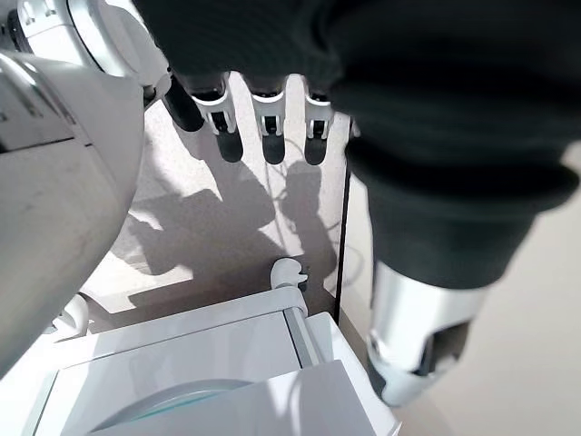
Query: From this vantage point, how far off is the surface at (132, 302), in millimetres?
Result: 792 millimetres
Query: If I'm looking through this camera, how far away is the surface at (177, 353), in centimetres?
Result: 59.4 centimetres
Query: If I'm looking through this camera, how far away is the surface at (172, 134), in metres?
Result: 0.641 metres
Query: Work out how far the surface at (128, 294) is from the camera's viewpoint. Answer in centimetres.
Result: 78.1 centimetres
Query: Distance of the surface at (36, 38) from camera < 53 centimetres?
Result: Yes
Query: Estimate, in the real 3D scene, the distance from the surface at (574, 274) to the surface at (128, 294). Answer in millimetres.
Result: 887 millimetres
